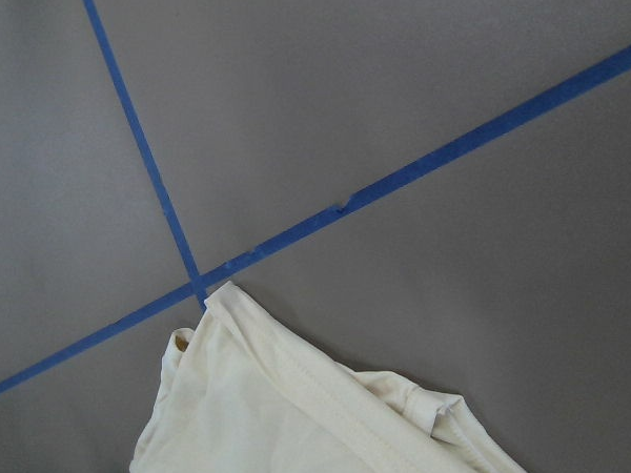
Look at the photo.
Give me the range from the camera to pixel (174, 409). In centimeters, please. roughly 35.5 cm
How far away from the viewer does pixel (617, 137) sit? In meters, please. roughly 0.232 m
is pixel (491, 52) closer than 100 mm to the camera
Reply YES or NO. NO
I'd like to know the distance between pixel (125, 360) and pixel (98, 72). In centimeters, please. roughly 23.5 cm
